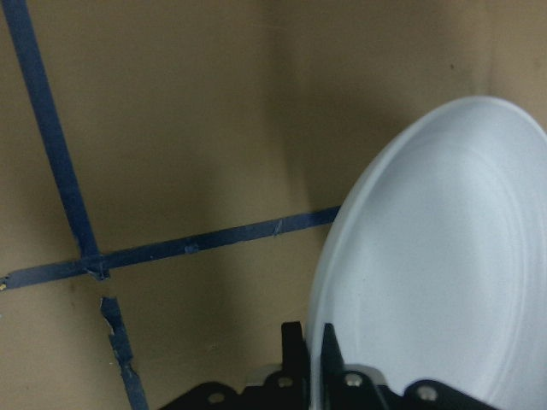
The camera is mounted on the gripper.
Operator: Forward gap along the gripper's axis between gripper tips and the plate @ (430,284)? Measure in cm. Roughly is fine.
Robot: That'd be 5cm.
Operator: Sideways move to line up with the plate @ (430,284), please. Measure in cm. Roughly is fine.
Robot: About 7cm right, I think.
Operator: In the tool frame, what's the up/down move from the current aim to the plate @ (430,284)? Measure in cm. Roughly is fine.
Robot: You need 1cm up.
